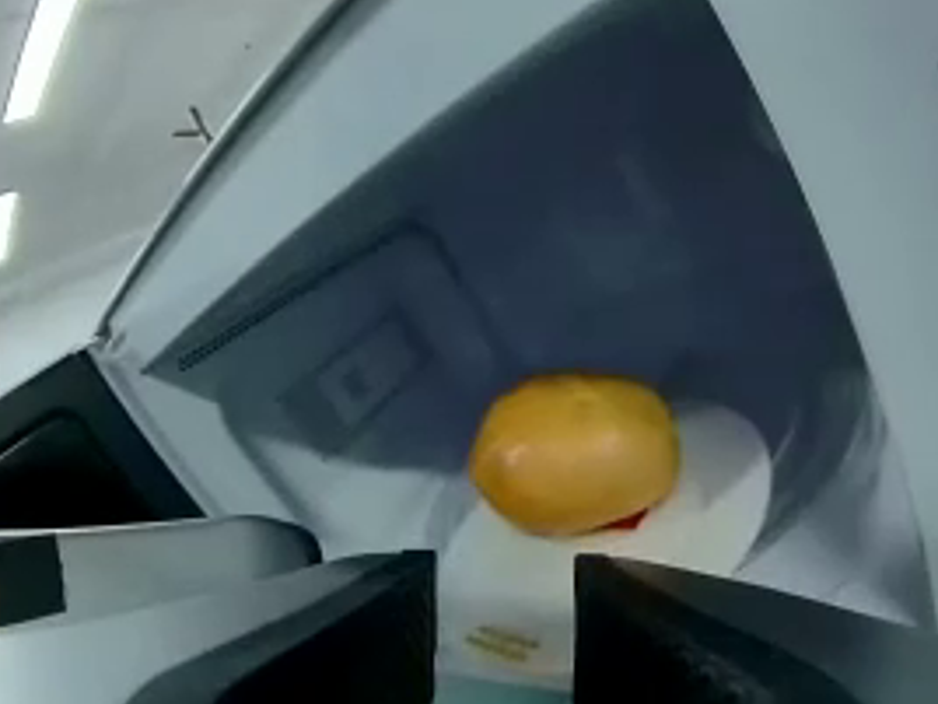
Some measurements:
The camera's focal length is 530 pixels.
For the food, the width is 7.8 cm.
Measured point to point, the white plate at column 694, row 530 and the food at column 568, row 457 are 5.6 cm apart.
